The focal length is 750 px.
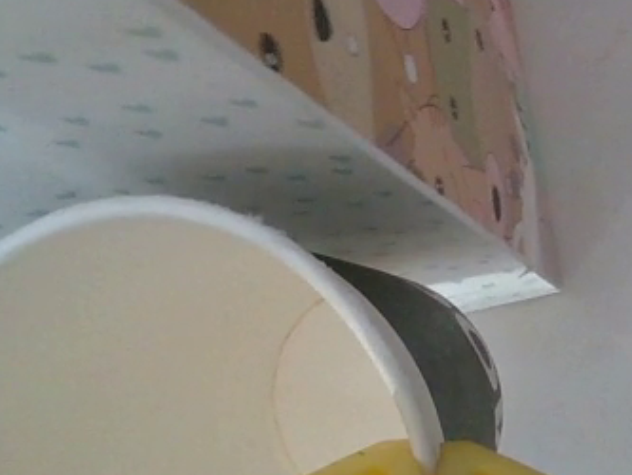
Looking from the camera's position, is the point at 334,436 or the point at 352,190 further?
the point at 334,436

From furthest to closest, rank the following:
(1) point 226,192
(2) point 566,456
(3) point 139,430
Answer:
(2) point 566,456 > (3) point 139,430 > (1) point 226,192

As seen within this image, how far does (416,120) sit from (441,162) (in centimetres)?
1.2

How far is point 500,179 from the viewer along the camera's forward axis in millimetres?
181

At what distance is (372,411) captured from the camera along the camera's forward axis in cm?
16.3

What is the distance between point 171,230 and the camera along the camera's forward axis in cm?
11.1

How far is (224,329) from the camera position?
151mm

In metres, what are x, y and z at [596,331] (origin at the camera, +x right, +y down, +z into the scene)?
(0.096, 0.032, 0.245)

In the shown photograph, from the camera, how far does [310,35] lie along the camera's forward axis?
0.099 meters

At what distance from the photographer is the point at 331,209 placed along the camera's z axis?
13.6cm

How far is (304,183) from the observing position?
12.2 cm

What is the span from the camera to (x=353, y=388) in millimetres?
164

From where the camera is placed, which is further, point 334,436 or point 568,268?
point 568,268

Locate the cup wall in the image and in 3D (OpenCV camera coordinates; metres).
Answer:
[109,407], at (-0.037, 0.030, 0.141)

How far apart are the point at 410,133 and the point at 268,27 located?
45mm

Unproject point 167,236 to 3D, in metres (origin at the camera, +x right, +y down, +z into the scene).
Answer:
(-0.021, 0.000, 0.114)

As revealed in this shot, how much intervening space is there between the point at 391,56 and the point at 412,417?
66mm
